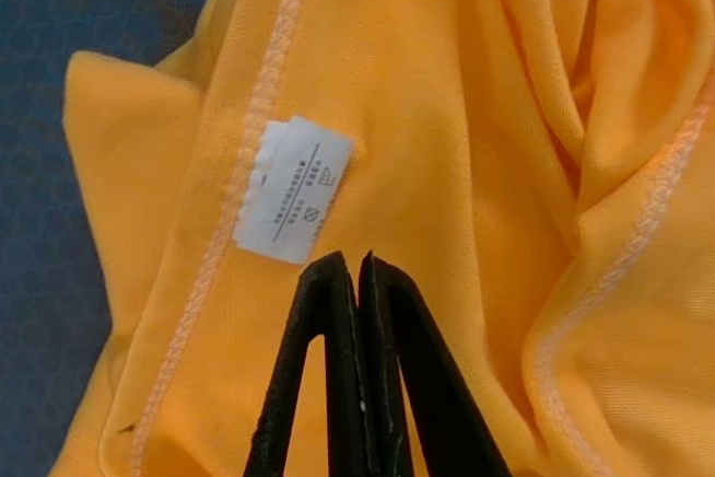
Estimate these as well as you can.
camera to the garment at (651, 93) distance pls Answer: 5.7 in.
I'd like to know the width of the white tag at (301, 161). Answer: 0.7 in.
I'm curious how long the white tag at (301, 161) is. Answer: 1.2 in.
